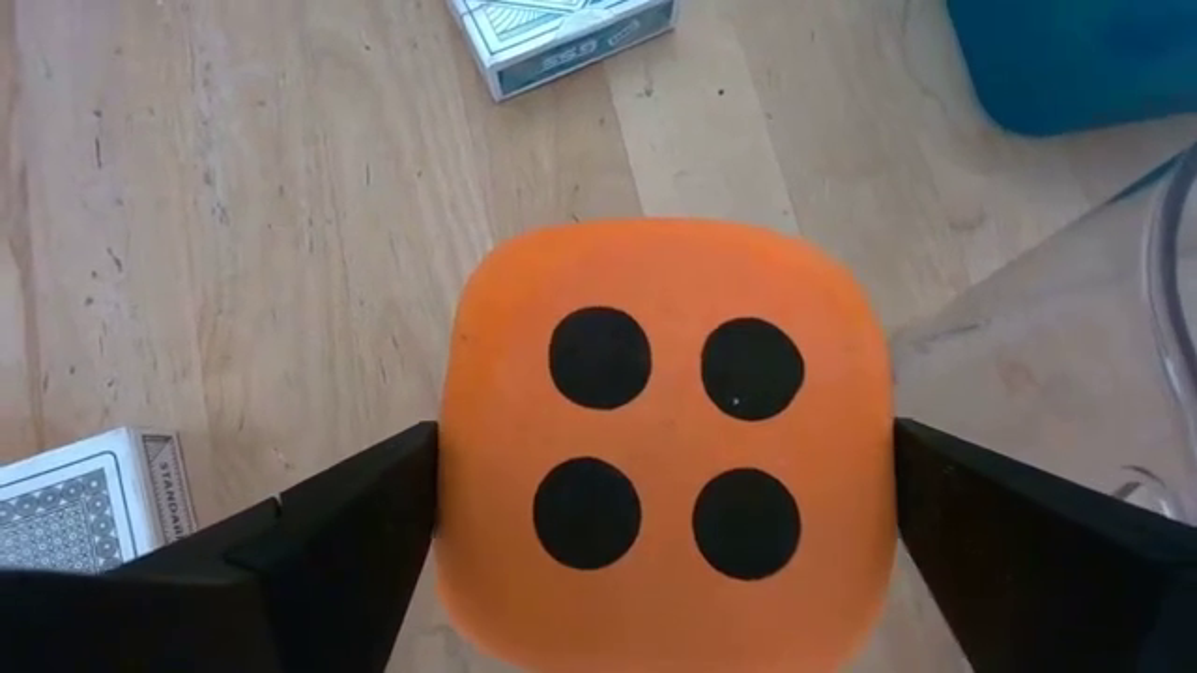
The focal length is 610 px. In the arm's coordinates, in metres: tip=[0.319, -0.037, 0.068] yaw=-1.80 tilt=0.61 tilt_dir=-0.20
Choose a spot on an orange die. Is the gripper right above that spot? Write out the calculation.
Orange die: pixel (659, 440)
Where the gripper would land: (659, 442)
Error right in the image ≈ -0.001 m
Error up in the image ≈ -0.001 m
Image right, in the arm's axes = (cos(yaw), sin(yaw)) = (cos(-1.80), sin(-1.80)) = (-0.227, -0.974)
Image up, in the arm's axes = (-sin(yaw), cos(yaw)) = (0.974, -0.227)
Move = error right × image right + error up × image up = -0.001 × (-0.227, -0.974) + (-0.001) × (0.974, -0.227) = (-0.001, 0.001) m
Goal = tip + move = (0.319, -0.037) + (-0.001, 0.001) = (0.318, -0.036) m
Distance to move = √((-0.001)² + 0.001²) = 0.001 m
Lined up (within 0.02 m)? 0.001 < 0.02, so yes
